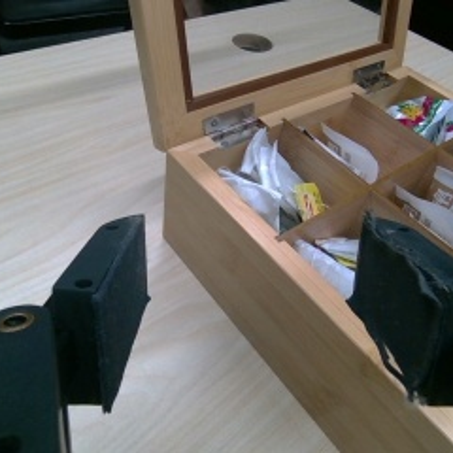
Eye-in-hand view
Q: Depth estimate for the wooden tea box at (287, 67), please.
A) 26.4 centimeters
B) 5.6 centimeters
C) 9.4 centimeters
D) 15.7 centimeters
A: A)
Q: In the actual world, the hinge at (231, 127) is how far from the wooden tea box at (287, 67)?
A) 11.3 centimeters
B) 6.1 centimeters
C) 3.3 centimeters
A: B)
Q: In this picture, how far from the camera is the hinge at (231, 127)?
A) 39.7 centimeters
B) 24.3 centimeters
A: B)
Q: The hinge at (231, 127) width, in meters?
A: 0.020 meters
